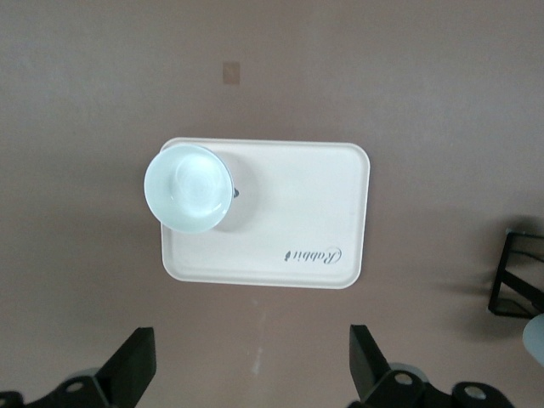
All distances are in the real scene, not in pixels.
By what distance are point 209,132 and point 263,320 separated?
30.7cm

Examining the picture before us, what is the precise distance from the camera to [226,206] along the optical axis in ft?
1.475

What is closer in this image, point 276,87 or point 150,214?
point 276,87

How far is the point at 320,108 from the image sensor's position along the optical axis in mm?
464

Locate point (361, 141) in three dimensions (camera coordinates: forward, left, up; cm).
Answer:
(47.1, -12.4, 9.5)

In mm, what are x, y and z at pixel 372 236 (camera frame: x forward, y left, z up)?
(499, -148, -44)

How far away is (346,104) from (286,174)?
0.129 meters

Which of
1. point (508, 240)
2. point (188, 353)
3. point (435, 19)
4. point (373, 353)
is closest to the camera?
point (373, 353)

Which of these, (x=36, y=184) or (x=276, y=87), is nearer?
(x=276, y=87)

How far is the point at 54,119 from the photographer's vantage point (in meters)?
0.486

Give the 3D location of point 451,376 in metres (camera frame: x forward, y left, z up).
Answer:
(0.539, -0.293, -0.280)

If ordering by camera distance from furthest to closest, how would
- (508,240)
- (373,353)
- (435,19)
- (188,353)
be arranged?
(188,353), (508,240), (435,19), (373,353)

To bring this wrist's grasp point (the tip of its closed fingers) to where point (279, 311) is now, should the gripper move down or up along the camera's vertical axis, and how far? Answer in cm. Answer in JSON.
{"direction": "down", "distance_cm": 10.5}

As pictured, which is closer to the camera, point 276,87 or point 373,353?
point 373,353

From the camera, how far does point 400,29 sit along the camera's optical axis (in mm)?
438

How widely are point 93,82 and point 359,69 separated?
380 mm

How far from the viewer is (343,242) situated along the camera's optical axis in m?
0.501

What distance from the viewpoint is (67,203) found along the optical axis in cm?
51.1

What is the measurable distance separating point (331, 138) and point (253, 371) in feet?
1.318

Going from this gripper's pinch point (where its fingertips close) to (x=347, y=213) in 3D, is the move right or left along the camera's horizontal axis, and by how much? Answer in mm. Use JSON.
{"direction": "right", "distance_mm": 118}

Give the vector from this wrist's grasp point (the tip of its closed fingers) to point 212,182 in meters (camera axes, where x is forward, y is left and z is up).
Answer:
(0.309, 0.079, 0.099)

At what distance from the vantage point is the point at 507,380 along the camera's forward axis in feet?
1.757

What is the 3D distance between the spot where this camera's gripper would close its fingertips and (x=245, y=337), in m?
0.410

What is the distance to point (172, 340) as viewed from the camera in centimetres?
55.1

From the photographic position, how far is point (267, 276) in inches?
20.38

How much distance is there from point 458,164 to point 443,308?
227 millimetres

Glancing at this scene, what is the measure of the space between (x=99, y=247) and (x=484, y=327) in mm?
627
